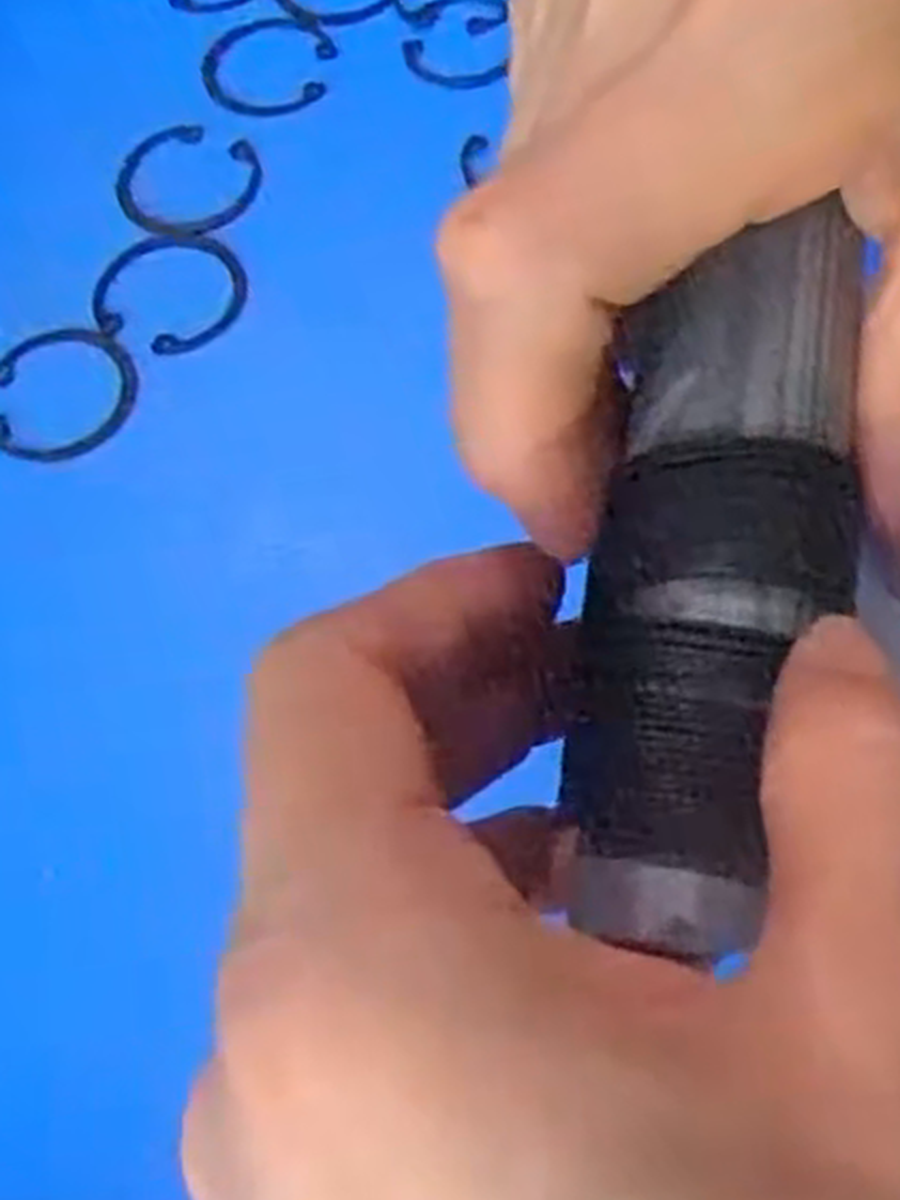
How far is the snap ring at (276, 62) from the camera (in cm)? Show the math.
Edges: (202, 58), (335, 58)
Actual size: about 3.6 cm
Apparent size = 335 - 202 = 133 px
Focal length: about 1330 px
Depth = focal length * actual size / apparent size = 1330 * 3.6 / 133 = 36.0 cm
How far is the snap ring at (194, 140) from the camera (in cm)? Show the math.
Edges: (115, 180), (262, 180)
Actual size: about 3.8 cm
Apparent size = 262 - 115 = 147 px
Depth = focal length * actual size / apparent size = 1330 * 3.8 / 147 = 34.4 cm
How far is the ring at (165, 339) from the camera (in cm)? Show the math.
Edges: (92, 293), (249, 293)
Actual size: about 3.8 cm
Apparent size = 249 - 92 = 157 px
Depth = focal length * actual size / apparent size = 1330 * 3.8 / 157 = 32.2 cm
